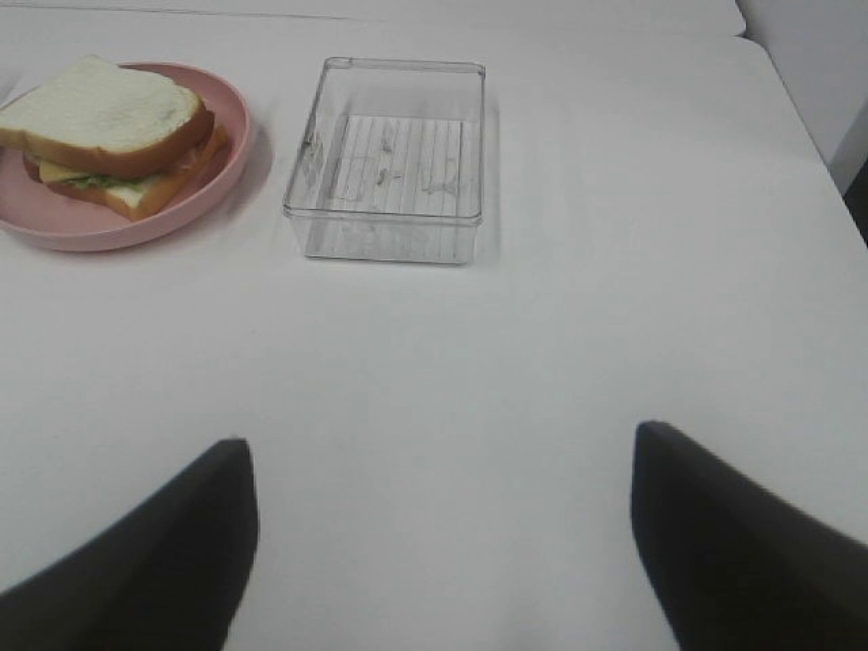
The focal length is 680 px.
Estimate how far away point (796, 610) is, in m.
0.072
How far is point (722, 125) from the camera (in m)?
0.587
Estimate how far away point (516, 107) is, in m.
0.600
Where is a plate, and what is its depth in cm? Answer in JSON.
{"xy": [49, 220], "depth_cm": 49.4}
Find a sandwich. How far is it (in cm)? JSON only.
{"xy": [113, 136], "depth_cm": 47.8}
